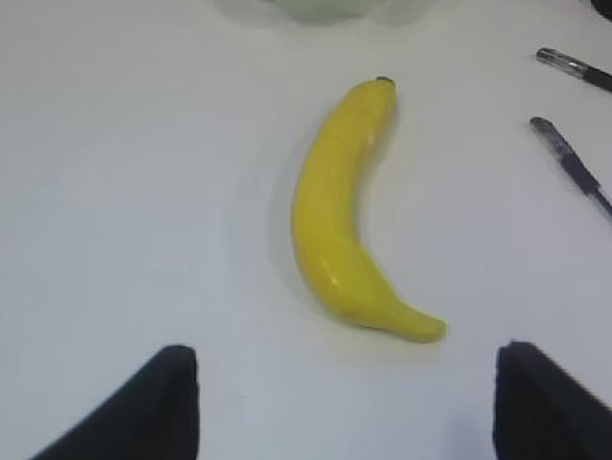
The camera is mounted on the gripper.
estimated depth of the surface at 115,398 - 9.9 centimetres
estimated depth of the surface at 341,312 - 36.9 centimetres
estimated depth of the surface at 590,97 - 49.3 centimetres
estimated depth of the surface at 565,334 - 37.8 centimetres
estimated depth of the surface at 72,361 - 37.5 centimetres
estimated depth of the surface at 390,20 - 55.1 centimetres
